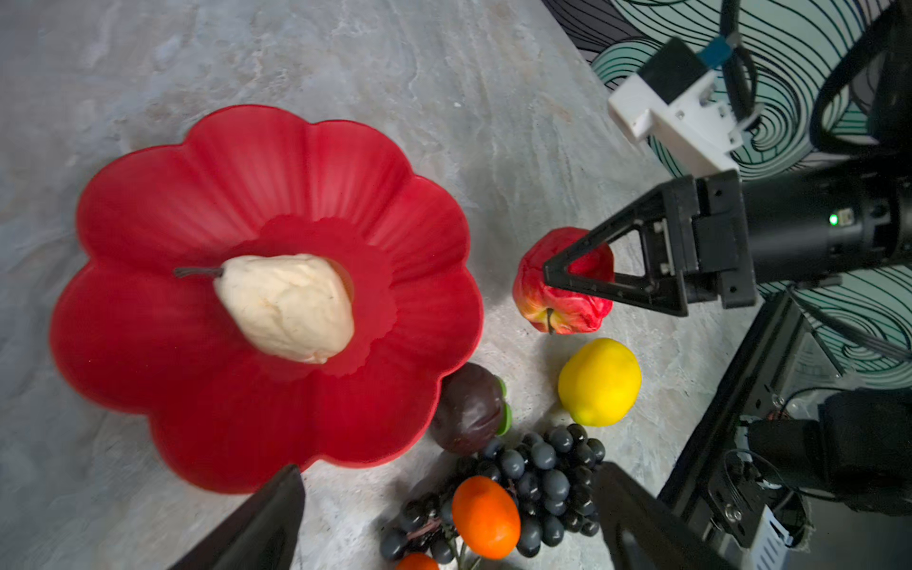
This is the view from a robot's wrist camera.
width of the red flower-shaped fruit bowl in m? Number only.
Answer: 0.246
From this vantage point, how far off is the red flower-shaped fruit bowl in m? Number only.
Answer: 0.263
